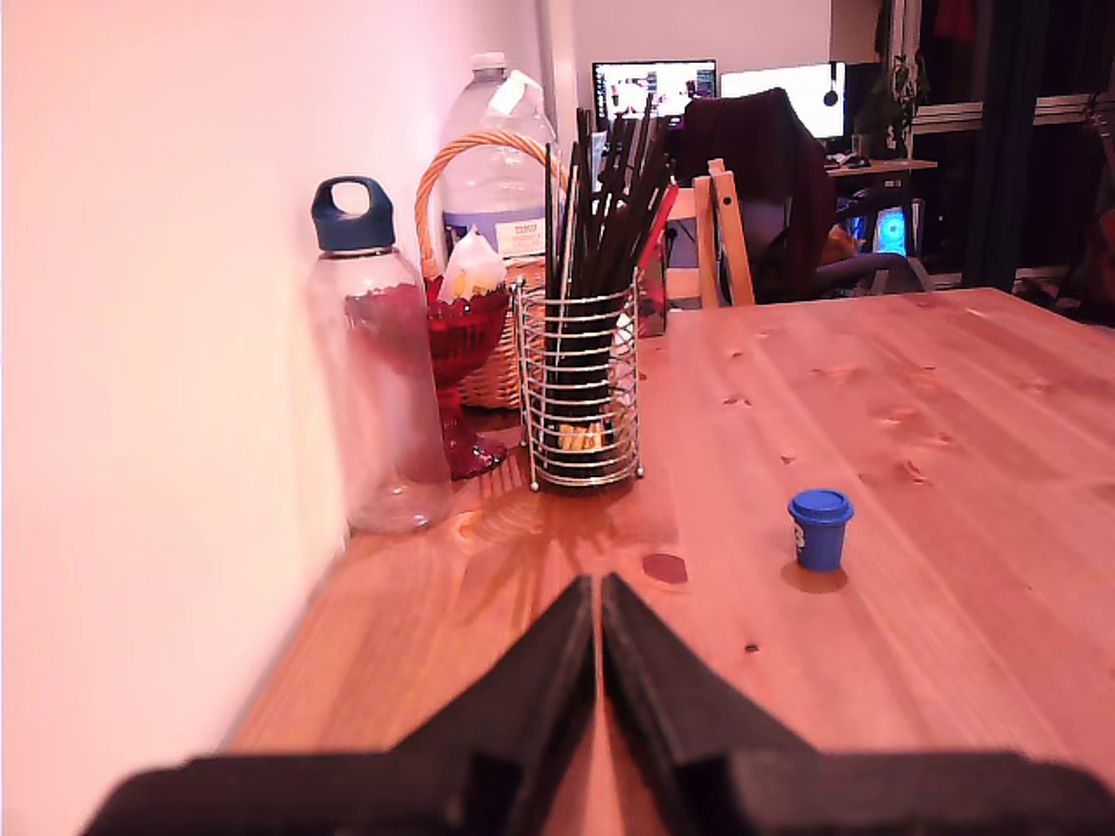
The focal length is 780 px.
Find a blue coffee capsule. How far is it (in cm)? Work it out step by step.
Pixel: (819, 528)
Opposite edges: (820, 488), (820, 572)
Size in the image = 572 − 488 = 84 px
True size ≈ 5.5 cm
Depth = focal length × true size ÷ size in the image = 780 × 5.5 ÷ 84 = 51.1 cm
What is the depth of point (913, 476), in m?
0.642
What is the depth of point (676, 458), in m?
0.684
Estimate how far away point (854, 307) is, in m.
1.283
